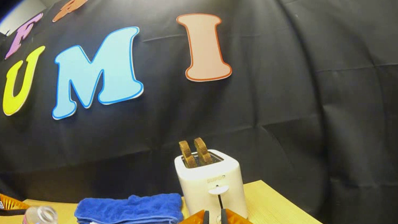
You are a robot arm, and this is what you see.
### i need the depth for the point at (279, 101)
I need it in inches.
I'd say 20.8 inches.

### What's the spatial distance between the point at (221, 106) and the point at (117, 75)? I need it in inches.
About 14.0 inches.

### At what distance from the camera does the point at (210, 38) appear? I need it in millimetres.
574 millimetres.

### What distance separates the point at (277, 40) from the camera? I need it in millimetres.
Around 546 millimetres.

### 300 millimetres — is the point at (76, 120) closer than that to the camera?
no

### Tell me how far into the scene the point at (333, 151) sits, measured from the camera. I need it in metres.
0.373 metres from the camera.

